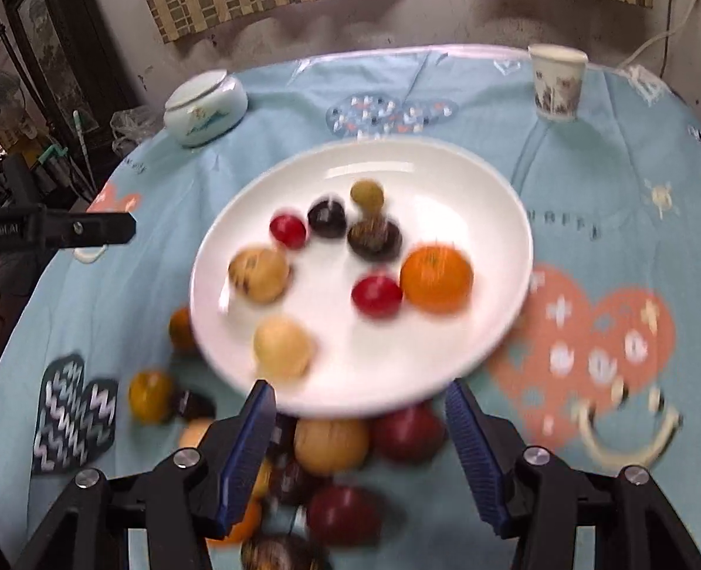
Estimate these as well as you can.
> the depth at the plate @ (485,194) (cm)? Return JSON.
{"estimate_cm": 26.2}
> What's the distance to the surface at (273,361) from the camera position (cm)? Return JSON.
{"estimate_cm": 20.5}
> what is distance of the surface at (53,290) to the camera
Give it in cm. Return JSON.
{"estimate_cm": 37.2}
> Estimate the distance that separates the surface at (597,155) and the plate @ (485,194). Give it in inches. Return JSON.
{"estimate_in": 6.4}
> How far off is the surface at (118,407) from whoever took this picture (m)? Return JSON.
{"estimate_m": 0.249}
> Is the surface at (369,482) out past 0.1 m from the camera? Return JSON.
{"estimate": true}
